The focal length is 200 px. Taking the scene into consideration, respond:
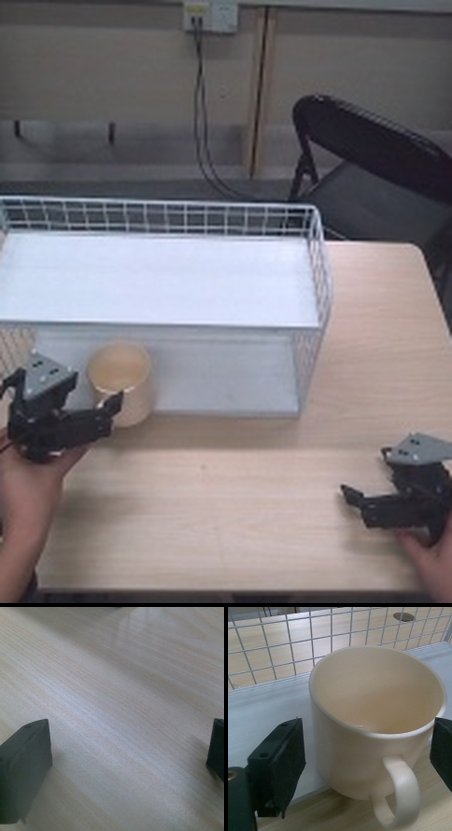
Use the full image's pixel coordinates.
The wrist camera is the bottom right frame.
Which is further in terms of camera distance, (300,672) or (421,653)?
(421,653)

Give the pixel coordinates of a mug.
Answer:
(367, 735)

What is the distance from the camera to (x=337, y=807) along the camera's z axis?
175 millimetres

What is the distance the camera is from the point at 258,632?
362 mm

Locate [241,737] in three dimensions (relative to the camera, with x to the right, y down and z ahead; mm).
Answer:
(-96, 18, 201)

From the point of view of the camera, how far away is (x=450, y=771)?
82 mm

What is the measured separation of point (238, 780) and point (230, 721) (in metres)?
0.172

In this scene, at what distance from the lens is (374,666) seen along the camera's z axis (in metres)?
0.172

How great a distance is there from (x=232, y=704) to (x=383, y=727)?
16.7 centimetres

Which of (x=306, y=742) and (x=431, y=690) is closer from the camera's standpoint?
(x=431, y=690)

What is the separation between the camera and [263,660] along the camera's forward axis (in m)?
0.305

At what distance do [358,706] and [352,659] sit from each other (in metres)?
0.048

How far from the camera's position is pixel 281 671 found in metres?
0.286

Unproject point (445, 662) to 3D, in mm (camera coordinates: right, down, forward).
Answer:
(164, -88, 305)

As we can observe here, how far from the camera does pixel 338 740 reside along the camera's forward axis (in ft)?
0.382

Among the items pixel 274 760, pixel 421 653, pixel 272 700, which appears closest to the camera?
pixel 274 760

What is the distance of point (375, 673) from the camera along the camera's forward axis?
0.580 ft

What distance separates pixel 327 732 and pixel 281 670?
7.81 inches
